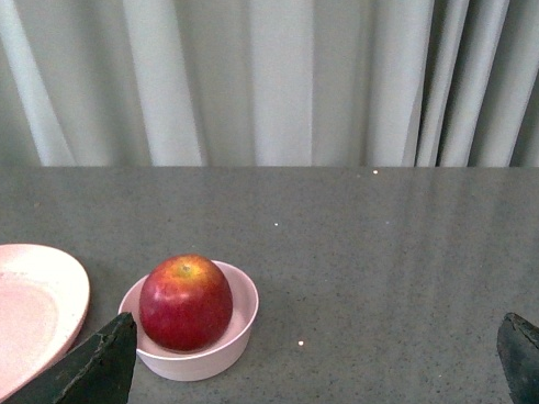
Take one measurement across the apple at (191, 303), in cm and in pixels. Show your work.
Actual size ~ 7.6 cm
Opposite edges: (139, 303), (232, 303)
Size in pixels = 232 - 139 = 93 px
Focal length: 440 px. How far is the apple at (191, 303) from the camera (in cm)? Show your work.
Distance = focal length * actual size / size in pixels = 440 * 7.6 / 93 = 36.0 cm
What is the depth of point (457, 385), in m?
0.361
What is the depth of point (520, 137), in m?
0.699
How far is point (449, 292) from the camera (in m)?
0.457
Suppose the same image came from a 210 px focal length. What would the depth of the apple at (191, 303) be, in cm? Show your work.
Distance = focal length * actual size / size in pixels = 210 * 7.6 / 93 = 17.2 cm
